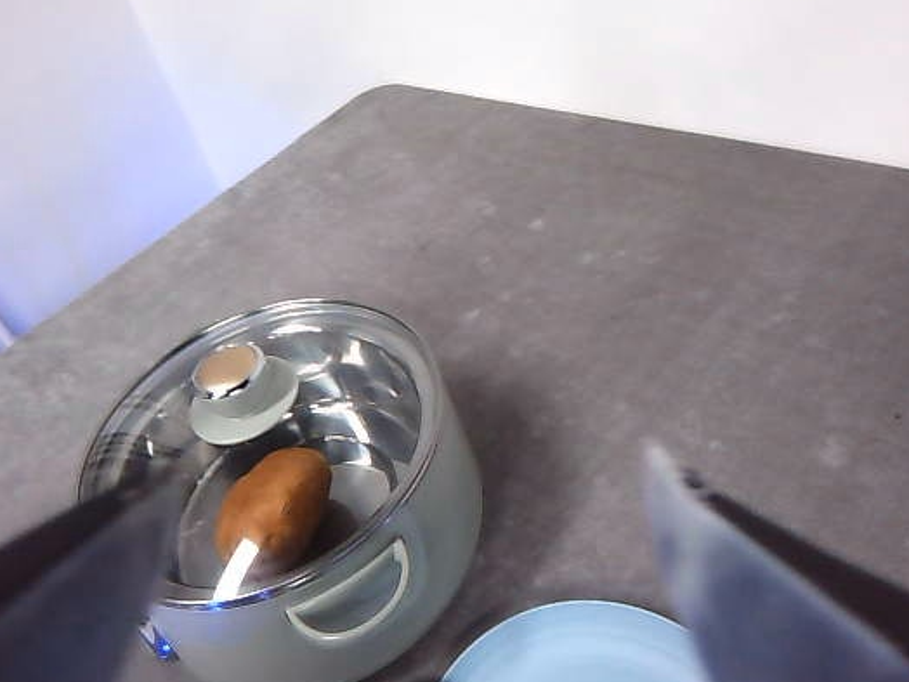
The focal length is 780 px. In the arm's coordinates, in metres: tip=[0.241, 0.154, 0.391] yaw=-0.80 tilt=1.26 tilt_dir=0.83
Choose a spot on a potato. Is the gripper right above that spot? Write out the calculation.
Potato: pixel (273, 509)
Spot straight below the gripper: below the picture
Offset right in the picture ≈ -0.140 m
Offset up in the picture ≈ 0.223 m
Picture right, in the arm's axes = (cos(yaw), sin(yaw)) = (cos(-0.80), sin(-0.80)) = (0.697, -0.717)
Picture up, in the arm's axes = (-sin(yaw), cos(yaw)) = (0.717, 0.697)
Move = offset right · picture right + offset up · picture up = -0.140 · (0.697, -0.717) + 0.223 · (0.717, 0.697) = (0.062, 0.256) m
Target = tip + move = (0.241, 0.154) + (0.062, 0.256) = (0.303, 0.410) m
Length of the move = √(0.062² + 0.256²) = 0.263 m
Lined up (within 0.02 m)? 0.263 ≥ 0.02, so no
